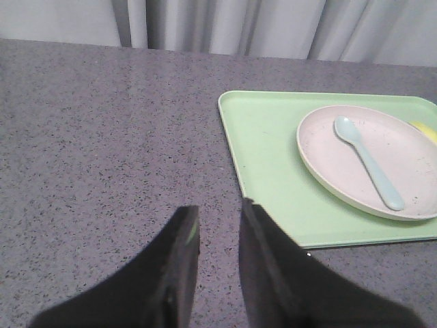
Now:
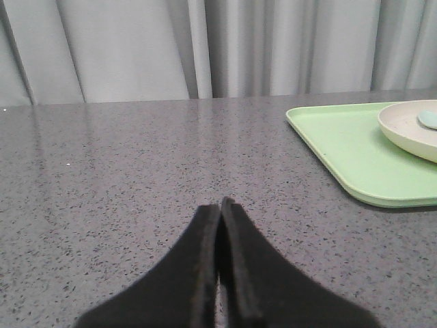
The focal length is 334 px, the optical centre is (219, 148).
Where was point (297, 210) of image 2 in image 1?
[207, 245]
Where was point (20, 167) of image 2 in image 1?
out of view
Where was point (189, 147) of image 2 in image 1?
[115, 139]
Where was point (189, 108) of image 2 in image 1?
[120, 64]
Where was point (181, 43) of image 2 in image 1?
out of view
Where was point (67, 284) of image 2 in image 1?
out of view
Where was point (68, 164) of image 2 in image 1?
out of view
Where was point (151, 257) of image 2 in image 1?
hidden
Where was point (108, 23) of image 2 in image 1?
out of view
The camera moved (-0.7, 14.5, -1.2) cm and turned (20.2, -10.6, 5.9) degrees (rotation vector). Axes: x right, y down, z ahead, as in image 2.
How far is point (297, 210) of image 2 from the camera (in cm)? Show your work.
Same point in image 1: (207, 245)
Lens distortion: small
Corrected for the turn = (207, 245) rotated by (-20.2, 10.6, -5.9) degrees = (293, 394)
Shift in y = 394 - 210 = 184 px
Pixels from centre = 394 - 148 = 246 px
Depth = (focal length * move down - pixels from centre * move ahead) / shift = (334 * 14.5 - 246 * (-1.2)) / 184 = (4843 - (-295.2)) / 184 = 5138.2 / 184 = 27.9 cm
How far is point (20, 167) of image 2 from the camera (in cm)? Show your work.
Same point in image 1: out of view, so can't triangulate
Estimated depth: about 37.7 cm
